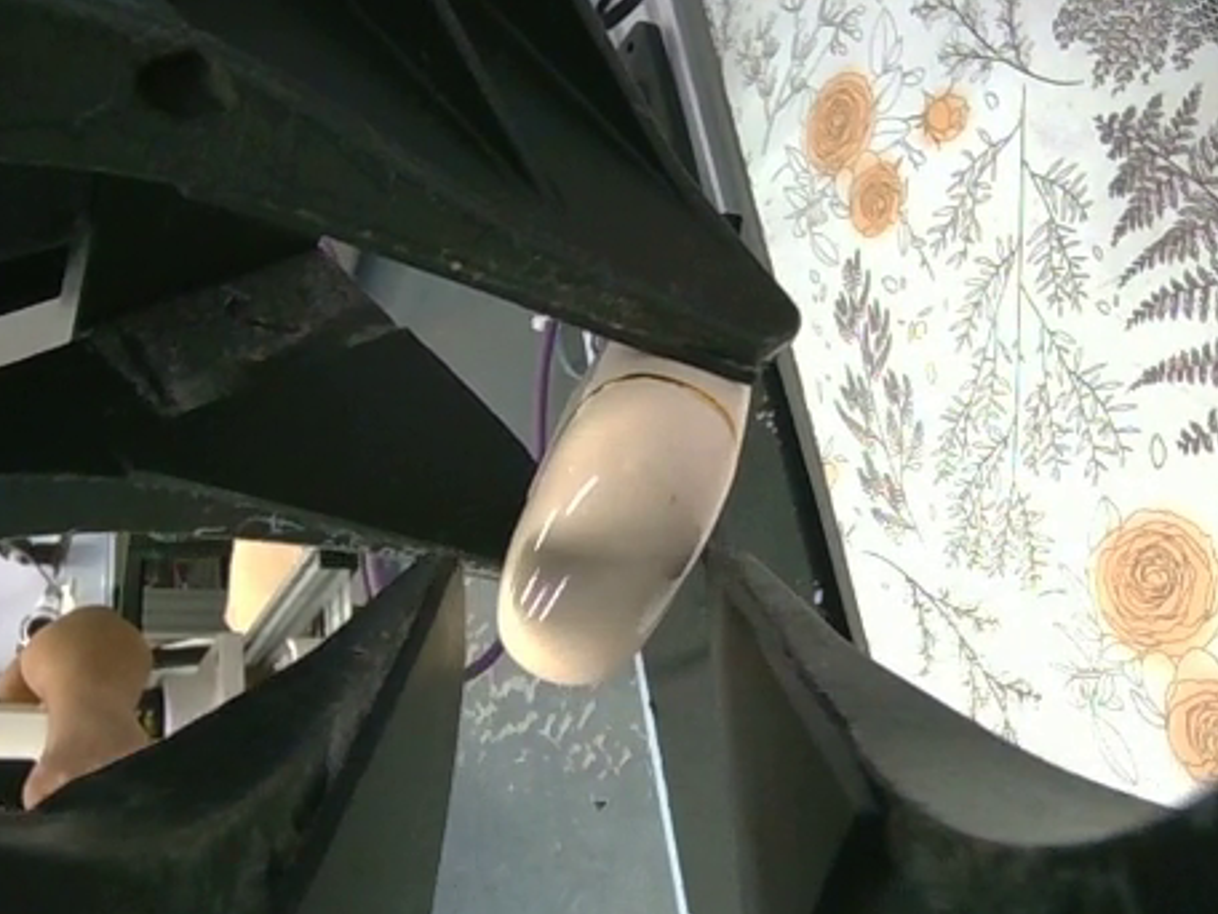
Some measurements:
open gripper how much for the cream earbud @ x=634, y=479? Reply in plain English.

Looks like 23 mm.

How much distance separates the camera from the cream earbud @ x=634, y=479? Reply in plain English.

About 140 mm from the camera.

